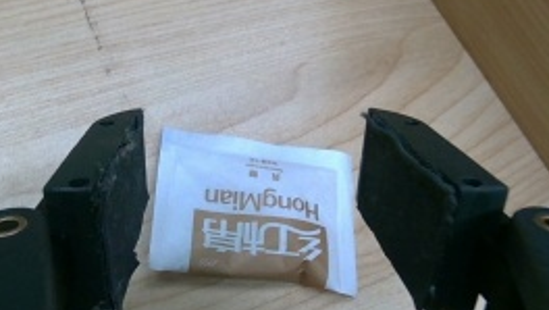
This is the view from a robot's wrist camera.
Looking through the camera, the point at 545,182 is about 185 mm away.
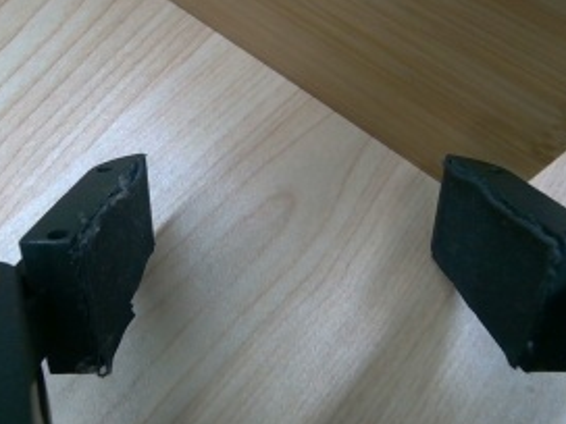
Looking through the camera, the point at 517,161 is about 90 mm away.
